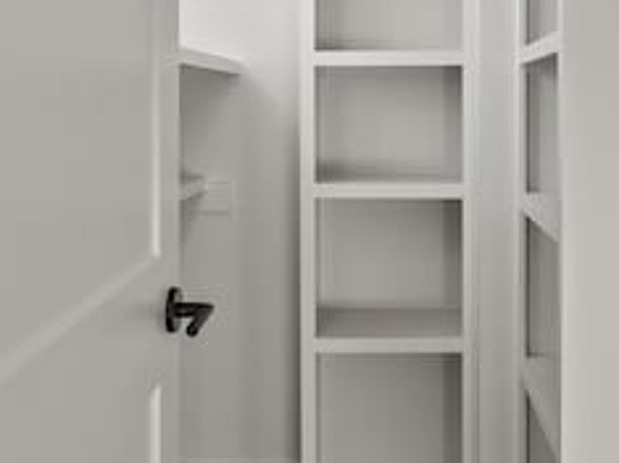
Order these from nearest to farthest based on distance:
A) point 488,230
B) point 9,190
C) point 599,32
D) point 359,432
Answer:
1. point 9,190
2. point 599,32
3. point 488,230
4. point 359,432

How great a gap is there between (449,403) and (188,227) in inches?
33.1

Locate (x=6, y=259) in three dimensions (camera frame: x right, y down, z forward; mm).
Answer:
(-226, 18, 786)

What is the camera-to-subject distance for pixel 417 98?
2.63m

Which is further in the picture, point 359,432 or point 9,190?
point 359,432

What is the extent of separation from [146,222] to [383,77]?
4.96 ft

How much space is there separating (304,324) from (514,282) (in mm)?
512

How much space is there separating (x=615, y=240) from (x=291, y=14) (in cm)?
147

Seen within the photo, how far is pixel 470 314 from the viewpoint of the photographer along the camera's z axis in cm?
234

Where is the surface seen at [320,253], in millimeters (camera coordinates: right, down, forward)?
(32, 55, 2721)

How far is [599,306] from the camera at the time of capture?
141 centimetres

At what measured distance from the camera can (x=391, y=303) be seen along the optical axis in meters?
2.71

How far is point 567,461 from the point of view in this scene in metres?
1.44

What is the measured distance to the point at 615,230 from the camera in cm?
140

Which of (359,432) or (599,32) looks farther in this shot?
(359,432)

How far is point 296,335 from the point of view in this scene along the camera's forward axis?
109 inches

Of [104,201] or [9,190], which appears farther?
[104,201]

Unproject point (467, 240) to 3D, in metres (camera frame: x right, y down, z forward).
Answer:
(0.37, 0.02, 2.33)

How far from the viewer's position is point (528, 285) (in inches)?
87.5

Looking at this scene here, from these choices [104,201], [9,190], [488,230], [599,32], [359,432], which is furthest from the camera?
[359,432]

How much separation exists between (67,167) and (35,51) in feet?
0.43

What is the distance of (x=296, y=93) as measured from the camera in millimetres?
2672

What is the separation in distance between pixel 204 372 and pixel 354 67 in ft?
3.09
